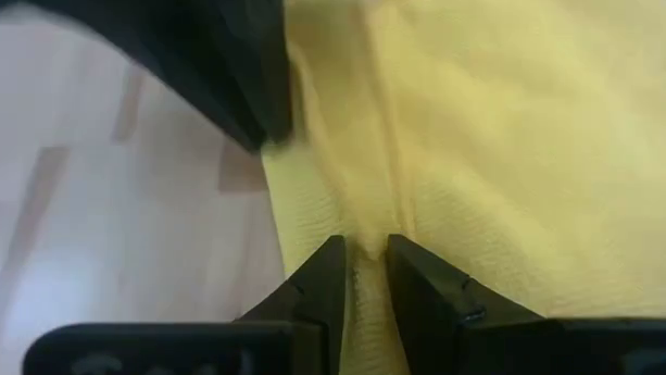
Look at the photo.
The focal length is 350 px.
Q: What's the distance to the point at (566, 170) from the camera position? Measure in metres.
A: 0.123 m
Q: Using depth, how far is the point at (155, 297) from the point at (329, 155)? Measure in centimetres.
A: 8.1 cm
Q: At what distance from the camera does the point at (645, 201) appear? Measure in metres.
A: 0.116 m
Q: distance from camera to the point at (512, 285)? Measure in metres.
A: 0.110 m
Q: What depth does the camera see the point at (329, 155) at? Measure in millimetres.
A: 135 mm
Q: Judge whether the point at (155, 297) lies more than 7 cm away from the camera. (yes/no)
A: yes
